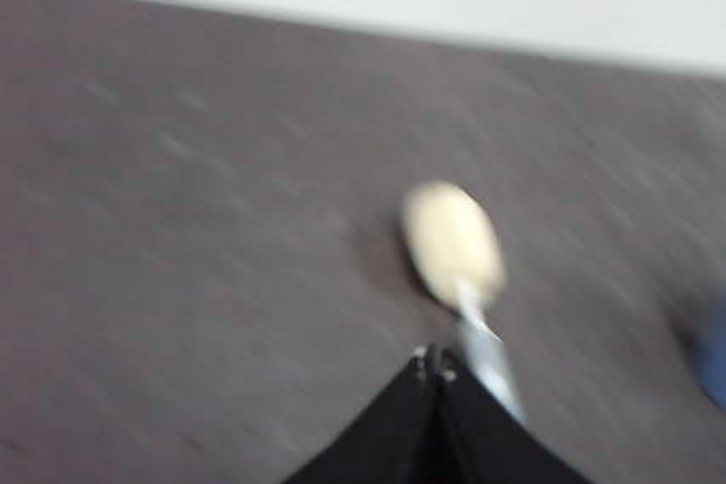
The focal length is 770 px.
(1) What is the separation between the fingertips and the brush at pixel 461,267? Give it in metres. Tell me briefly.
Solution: Roughly 0.371 meters.
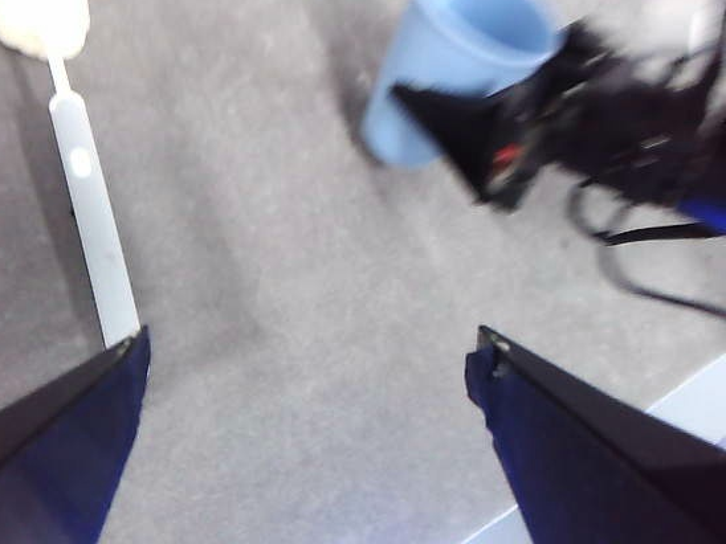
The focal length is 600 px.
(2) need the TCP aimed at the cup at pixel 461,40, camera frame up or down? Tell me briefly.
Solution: The answer is up.
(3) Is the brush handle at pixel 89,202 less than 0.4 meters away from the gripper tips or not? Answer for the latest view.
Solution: yes
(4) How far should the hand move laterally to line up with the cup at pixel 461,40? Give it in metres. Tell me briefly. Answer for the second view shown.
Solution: 0.077 meters to the right, approximately.
